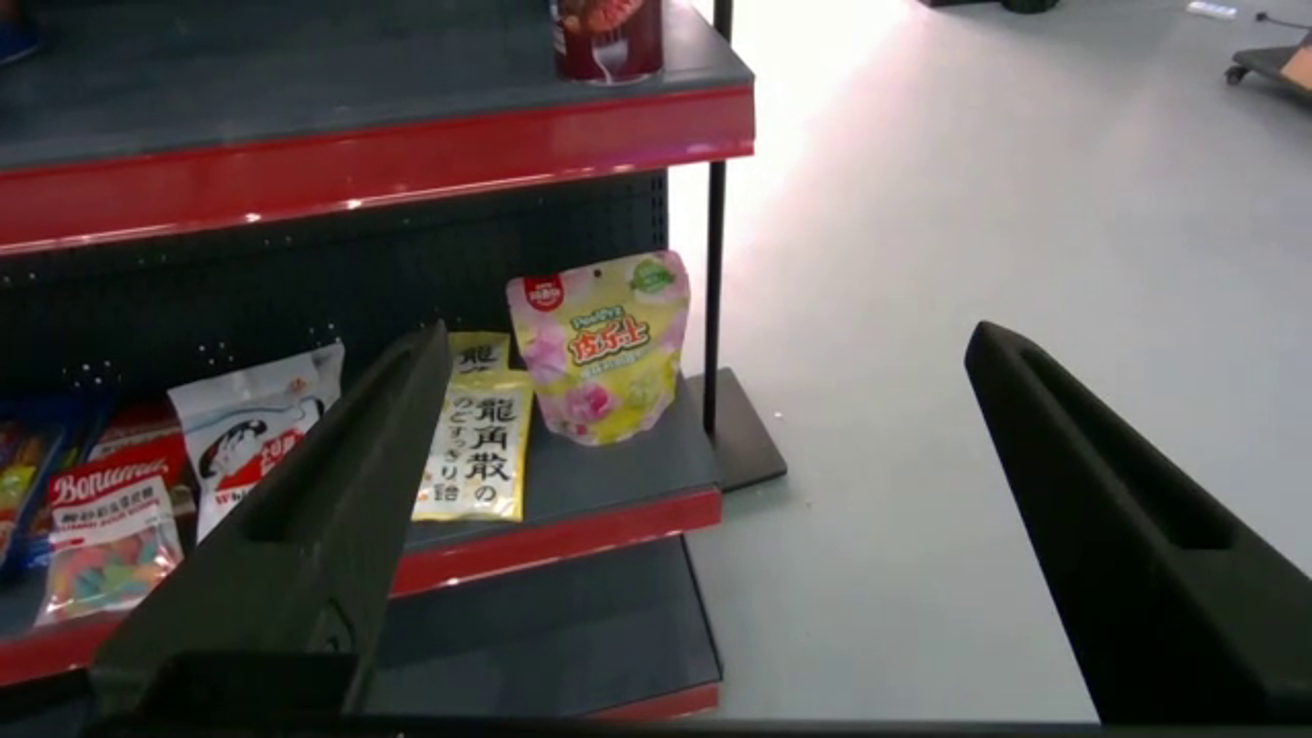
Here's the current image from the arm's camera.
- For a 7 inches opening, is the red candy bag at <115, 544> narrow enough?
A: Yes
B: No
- A
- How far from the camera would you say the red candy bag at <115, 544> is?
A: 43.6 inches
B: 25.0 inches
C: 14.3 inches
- B
